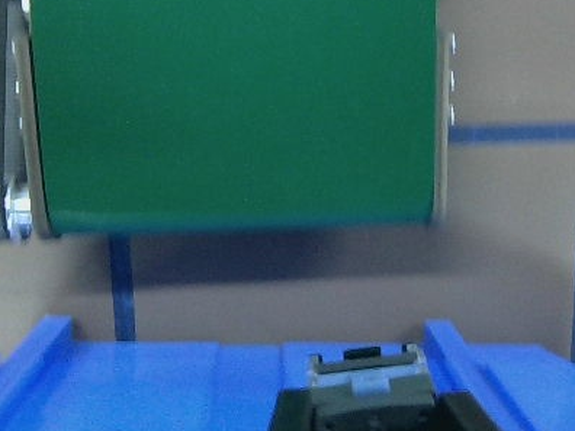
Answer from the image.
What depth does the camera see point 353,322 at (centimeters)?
34.8
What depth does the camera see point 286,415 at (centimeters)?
14.7
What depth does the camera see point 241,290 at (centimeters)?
34.2
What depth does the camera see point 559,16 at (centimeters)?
31.9
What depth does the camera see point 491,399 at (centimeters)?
26.4
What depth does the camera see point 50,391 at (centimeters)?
28.8
